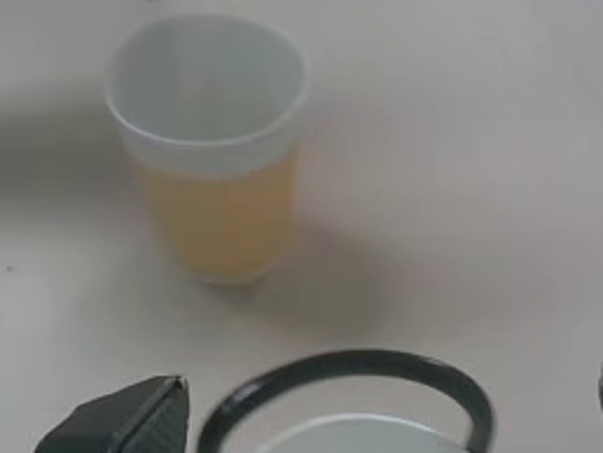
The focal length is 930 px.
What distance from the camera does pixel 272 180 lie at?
338mm

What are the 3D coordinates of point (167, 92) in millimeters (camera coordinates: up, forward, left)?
(49, 351, 50)

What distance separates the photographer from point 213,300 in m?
0.370

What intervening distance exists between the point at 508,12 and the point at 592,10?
0.047 metres

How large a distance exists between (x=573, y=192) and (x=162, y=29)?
0.631 ft

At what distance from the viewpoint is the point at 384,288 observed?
0.373 meters

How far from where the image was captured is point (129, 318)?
0.365m

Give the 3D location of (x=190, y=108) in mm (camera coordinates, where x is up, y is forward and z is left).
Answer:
(44, 356, 42)

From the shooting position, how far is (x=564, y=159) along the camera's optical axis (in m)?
0.426

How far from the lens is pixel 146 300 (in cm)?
37.1

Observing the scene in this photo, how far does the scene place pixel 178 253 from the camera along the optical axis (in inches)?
14.55

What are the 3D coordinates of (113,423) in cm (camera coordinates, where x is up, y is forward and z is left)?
(-1.7, 8.0, 1.7)

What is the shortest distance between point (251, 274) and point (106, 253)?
0.208 ft

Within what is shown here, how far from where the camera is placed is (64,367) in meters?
0.349

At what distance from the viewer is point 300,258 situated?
0.384 m
